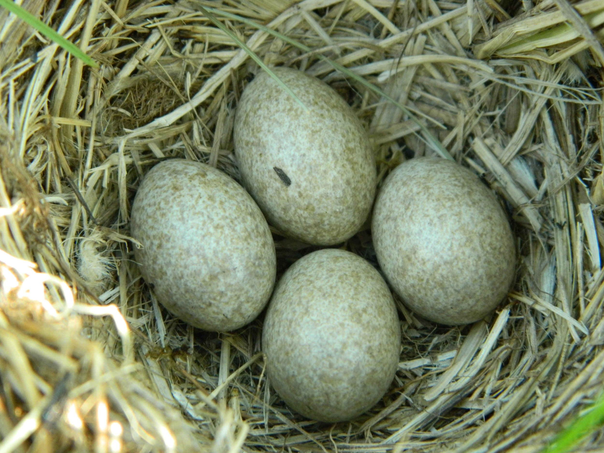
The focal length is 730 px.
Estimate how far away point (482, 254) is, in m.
0.099
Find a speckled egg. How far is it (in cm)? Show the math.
Pixel: (304, 158)
Endpoints: (263, 72), (344, 239)
Size in the image = sqrt((344 - 263)^2 + (239 - 72)^2) = 186 px
True size ≈ 2.6 cm
Distance from the camera = focal length * true size / size in the image = 730 * 2.6 / 186 = 10.2 cm
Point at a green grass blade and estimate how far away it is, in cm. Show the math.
Pixel: (346, 72)
Endpoints: (199, 5), (453, 159)
Size in the image = sqrt((453 - 199)^2 + (159 - 5)^2) = 297 px
True size ≈ 4.4 cm
Distance from the camera = focal length * true size / size in the image = 730 * 4.4 / 297 = 10.8 cm
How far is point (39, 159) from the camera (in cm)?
9.5
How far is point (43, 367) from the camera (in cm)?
7.4
